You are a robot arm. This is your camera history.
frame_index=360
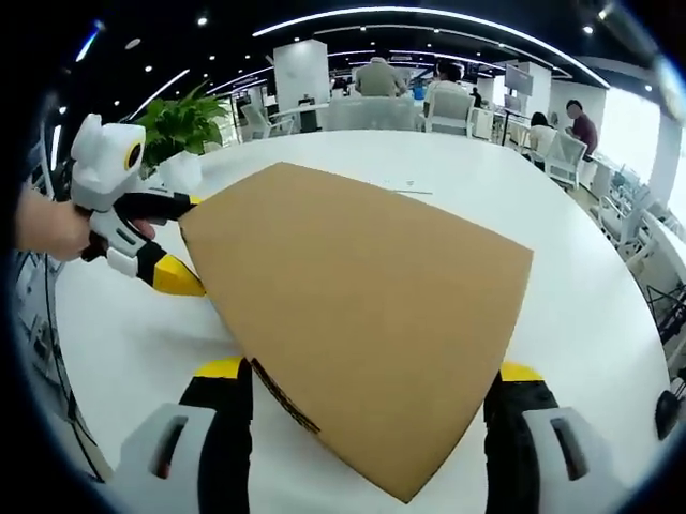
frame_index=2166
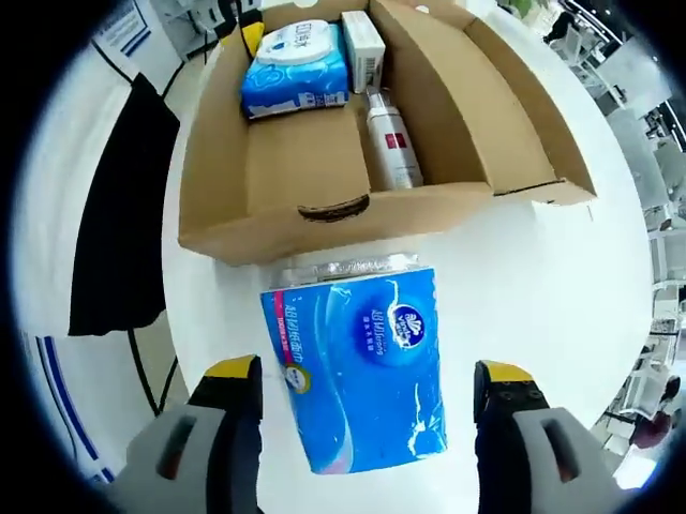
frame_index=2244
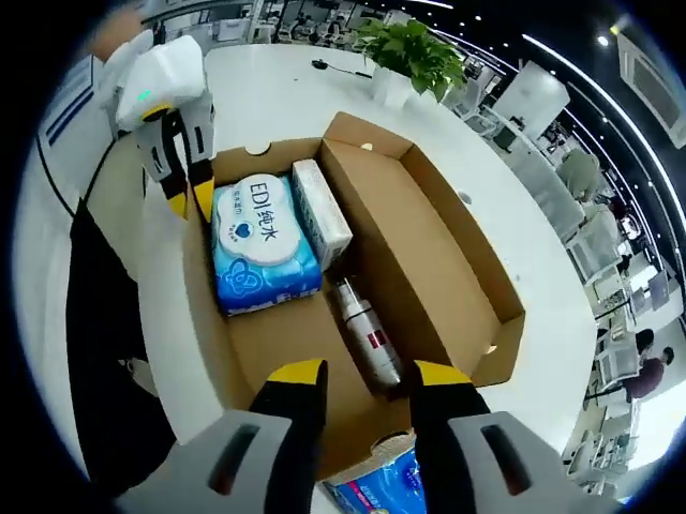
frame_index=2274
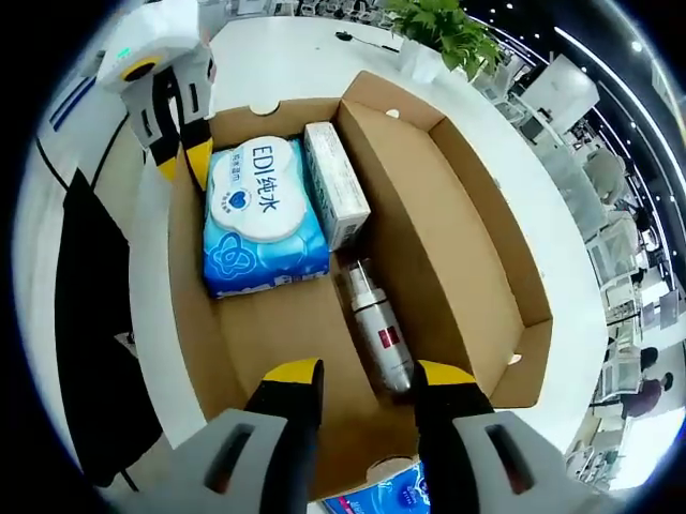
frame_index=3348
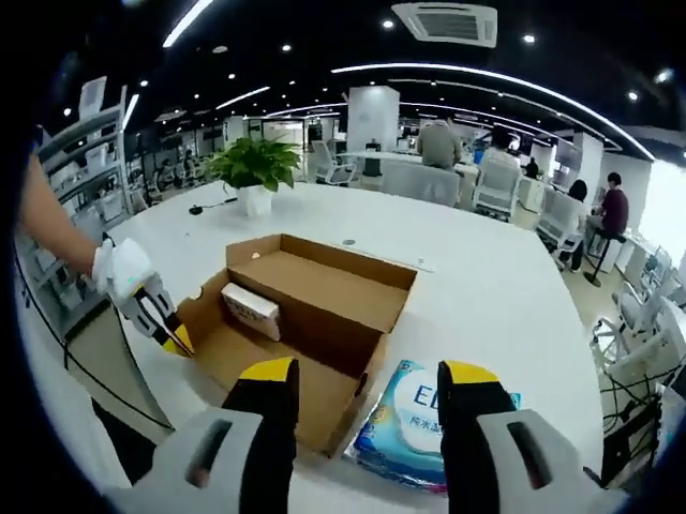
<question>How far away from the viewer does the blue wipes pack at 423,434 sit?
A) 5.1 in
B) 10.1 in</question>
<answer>A</answer>
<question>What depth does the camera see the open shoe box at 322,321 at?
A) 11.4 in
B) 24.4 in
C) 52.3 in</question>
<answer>A</answer>
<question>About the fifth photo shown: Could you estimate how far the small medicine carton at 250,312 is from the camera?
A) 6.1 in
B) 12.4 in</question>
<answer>B</answer>
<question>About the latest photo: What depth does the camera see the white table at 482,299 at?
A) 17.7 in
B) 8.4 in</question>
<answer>A</answer>
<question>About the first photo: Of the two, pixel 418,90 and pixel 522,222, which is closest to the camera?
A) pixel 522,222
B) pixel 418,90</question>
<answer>A</answer>
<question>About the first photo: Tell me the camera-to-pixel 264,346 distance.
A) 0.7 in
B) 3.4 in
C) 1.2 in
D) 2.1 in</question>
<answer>B</answer>
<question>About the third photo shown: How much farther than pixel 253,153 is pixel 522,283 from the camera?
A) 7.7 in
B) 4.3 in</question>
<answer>A</answer>
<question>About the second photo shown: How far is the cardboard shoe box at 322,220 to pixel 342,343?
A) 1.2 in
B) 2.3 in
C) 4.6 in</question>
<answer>B</answer>
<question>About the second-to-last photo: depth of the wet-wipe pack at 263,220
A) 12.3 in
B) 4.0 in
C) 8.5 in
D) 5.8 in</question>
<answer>D</answer>
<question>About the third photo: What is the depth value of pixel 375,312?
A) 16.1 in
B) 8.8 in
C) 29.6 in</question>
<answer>B</answer>
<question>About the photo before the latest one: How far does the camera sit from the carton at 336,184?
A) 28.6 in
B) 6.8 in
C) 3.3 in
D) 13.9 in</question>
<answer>B</answer>
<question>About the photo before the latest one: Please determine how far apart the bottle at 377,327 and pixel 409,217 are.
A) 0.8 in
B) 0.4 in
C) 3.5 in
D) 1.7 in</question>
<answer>C</answer>
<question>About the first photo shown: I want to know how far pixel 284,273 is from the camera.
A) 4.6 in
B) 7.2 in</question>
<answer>A</answer>
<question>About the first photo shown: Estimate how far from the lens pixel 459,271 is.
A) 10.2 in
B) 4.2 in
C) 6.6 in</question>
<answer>B</answer>
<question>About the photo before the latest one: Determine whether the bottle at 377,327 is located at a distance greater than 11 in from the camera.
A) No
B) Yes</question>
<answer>A</answer>
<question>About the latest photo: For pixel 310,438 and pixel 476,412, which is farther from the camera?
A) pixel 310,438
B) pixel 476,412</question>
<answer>A</answer>
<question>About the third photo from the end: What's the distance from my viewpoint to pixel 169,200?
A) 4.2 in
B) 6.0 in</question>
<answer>B</answer>
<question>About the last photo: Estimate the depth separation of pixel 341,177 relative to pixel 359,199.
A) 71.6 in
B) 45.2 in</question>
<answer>A</answer>
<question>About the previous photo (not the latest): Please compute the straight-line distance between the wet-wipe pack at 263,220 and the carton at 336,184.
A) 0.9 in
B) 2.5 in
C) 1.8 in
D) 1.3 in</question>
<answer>B</answer>
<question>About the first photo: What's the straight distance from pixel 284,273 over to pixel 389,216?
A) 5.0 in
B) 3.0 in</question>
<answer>B</answer>
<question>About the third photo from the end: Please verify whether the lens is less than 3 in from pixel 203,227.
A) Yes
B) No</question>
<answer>B</answer>
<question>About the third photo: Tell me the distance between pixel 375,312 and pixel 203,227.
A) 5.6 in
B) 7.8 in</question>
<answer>B</answer>
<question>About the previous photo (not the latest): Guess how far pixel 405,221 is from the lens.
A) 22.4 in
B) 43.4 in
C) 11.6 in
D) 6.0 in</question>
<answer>D</answer>
